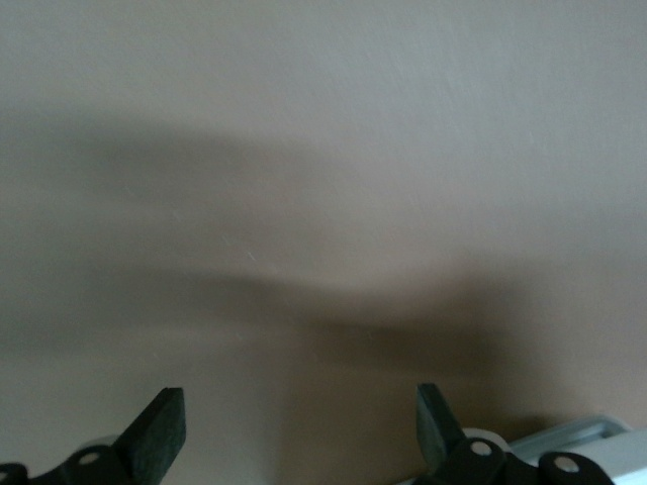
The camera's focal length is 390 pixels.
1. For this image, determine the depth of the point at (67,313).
That's 235 mm.
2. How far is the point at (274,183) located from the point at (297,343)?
Roughly 106 mm.
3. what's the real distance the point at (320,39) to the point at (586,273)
225 mm
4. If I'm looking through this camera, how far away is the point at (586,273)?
The depth is 261 mm.
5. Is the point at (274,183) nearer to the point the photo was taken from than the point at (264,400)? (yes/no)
Yes
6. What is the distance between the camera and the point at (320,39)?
The point at (320,39) sits about 199 mm away.
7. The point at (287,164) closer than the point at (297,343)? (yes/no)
Yes
